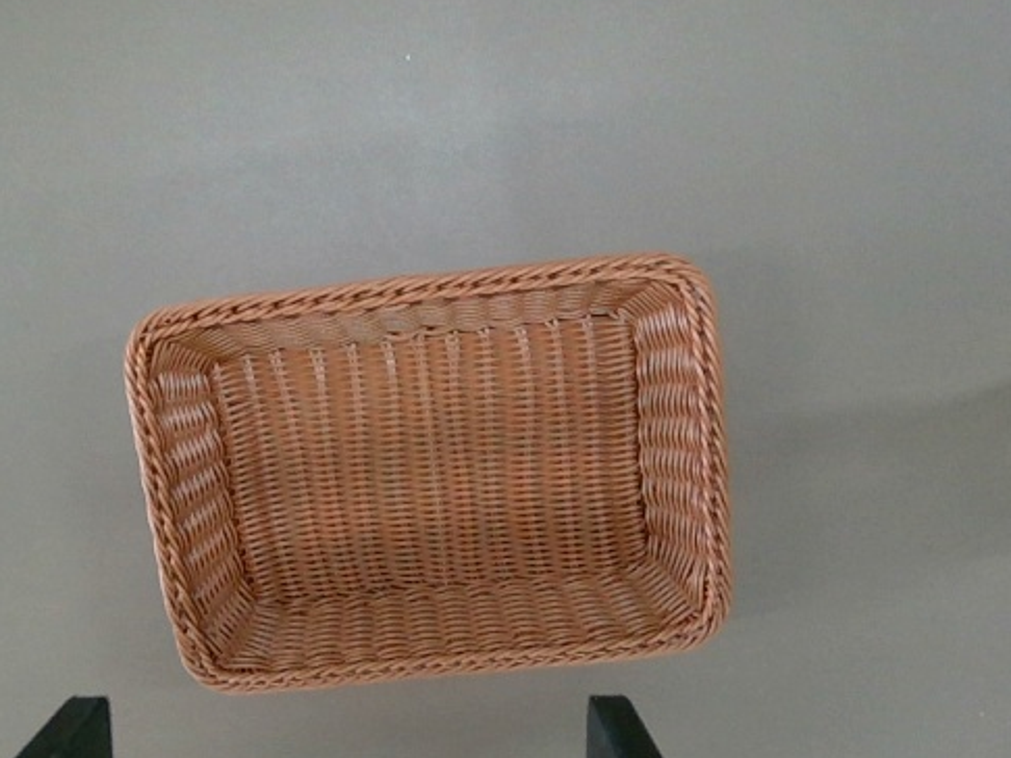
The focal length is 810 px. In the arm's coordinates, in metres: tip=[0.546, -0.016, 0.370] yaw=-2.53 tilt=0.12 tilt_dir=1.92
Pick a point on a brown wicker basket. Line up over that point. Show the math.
Brown wicker basket: pixel (697, 421)
Going straight down, the gripper lands at: (403, 390)
Error right in the picture: about 0.173 m
Error up in the picture: about -0.010 m
Picture right, in the arm's axes = (cos(yaw), sin(yaw)) = (cos(-2.53), sin(-2.53)) = (-0.819, -0.574)
Picture up, in the arm's axes = (-sin(yaw), cos(yaw)) = (0.574, -0.819)
Move = error right * picture right + error up * picture up = 0.173 * (-0.819, -0.574) + (-0.010) * (0.574, -0.819) = (-0.147, -0.091) m
New position = tip + move = (0.546, -0.016) + (-0.147, -0.091) = (0.399, -0.107) m
Distance to move = sqrt((-0.147)^2 + (-0.091)^2) = 0.173 m
Lined up to begin with (within 0.02 m)? 0.173 >= 0.02, so no
